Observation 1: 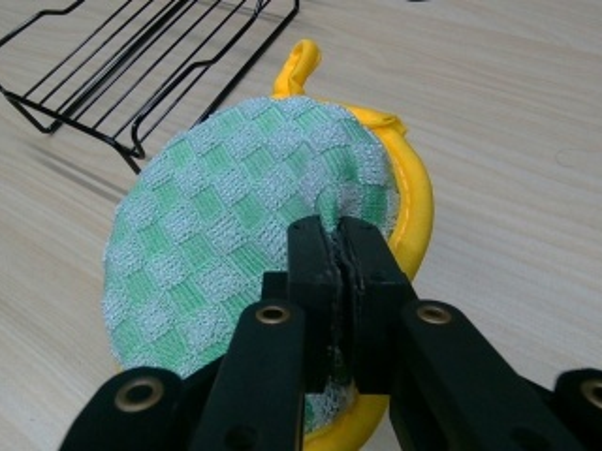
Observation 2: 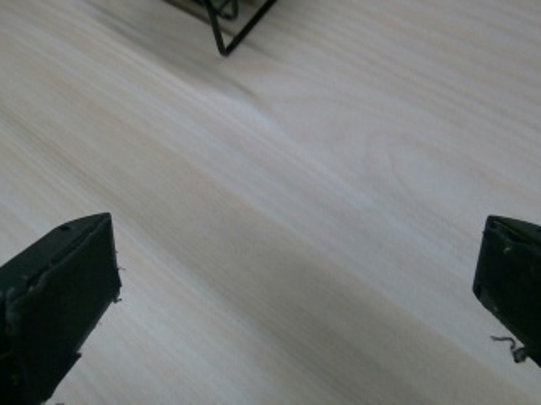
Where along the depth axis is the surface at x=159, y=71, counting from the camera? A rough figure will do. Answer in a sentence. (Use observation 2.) The surface at x=159, y=71 lies at roughly 23 cm from the camera.
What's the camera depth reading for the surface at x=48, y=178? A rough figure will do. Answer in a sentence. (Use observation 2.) Along the camera's viewing axis, the surface at x=48, y=178 is 21 cm out.
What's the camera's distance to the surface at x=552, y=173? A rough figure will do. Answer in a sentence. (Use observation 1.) In camera coordinates, the surface at x=552, y=173 has a depth of 24 cm.
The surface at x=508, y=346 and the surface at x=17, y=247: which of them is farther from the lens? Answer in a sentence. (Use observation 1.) Between the surface at x=508, y=346 and the surface at x=17, y=247, the more distant from the lens is the surface at x=17, y=247.
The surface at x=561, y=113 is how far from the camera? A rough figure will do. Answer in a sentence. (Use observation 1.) The camera sees the surface at x=561, y=113 at a depth of 26 cm.
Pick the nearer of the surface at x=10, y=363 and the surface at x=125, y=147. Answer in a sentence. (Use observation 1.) Comparing how far the surface at x=10, y=363 and the surface at x=125, y=147 are from the camera, the nearer is the surface at x=10, y=363.
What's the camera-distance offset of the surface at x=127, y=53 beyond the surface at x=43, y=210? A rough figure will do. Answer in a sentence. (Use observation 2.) The depth of the surface at x=127, y=53 minus the depth of the surface at x=43, y=210 comes out to 3 cm.
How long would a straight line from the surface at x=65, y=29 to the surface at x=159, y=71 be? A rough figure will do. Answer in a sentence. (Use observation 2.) Measured point to point, the surface at x=65, y=29 and the surface at x=159, y=71 are 8 cm apart.
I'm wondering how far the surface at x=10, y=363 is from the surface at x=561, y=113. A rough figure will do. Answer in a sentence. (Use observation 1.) The vector from the surface at x=561, y=113 to the surface at x=10, y=363 has a length of 36 cm.
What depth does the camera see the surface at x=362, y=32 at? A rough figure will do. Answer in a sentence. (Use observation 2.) Looking through the camera, the surface at x=362, y=32 is about 22 cm away.
